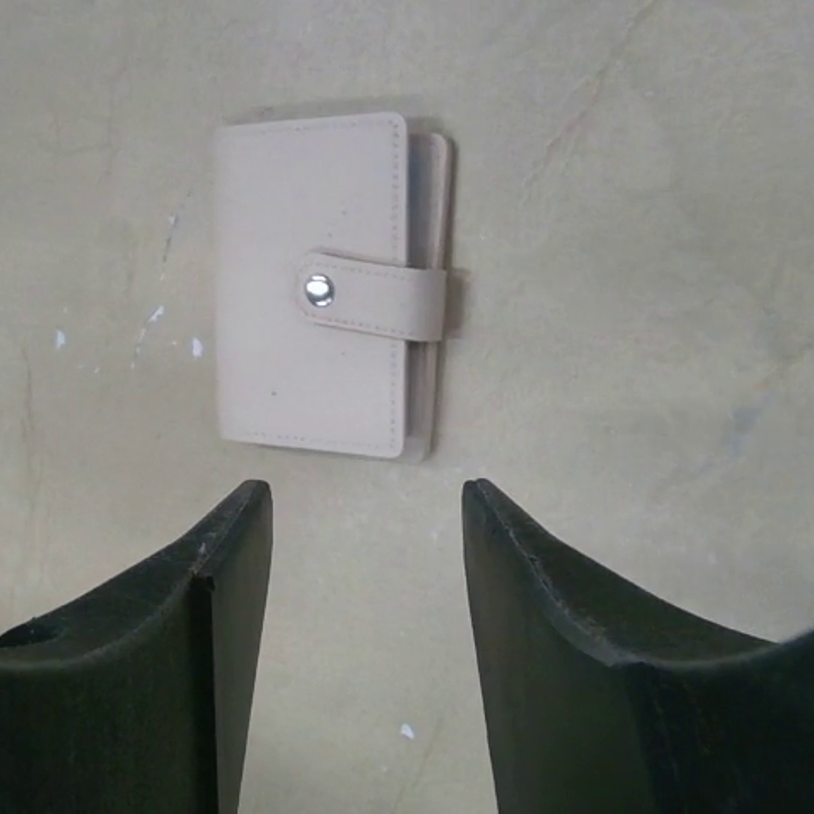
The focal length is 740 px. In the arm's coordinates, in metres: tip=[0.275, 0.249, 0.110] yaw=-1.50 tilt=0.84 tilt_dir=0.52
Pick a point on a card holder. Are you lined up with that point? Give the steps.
Card holder: pixel (331, 185)
Going straight down, the gripper lands at: (499, 423)
Error right in the image ≈ -0.049 m
Error up in the image ≈ 0.074 m
Image right, in the arm's axes = (cos(yaw), sin(yaw)) = (cos(-1.50), sin(-1.50)) = (0.071, -0.997)
Image up, in the arm's axes = (-sin(yaw), cos(yaw)) = (0.997, 0.071)
Move = error right × image right + error up × image up = -0.049 × (0.071, -0.997) + 0.074 × (0.997, 0.071) = (0.070, 0.054) m
Goal = tip + move = (0.275, 0.249) + (0.070, 0.054) = (0.345, 0.303) m
Length of the move = √(0.070² + 0.054²) = 0.088 m
Lined up (within 0.02 m)? 0.088 ≥ 0.02, so no
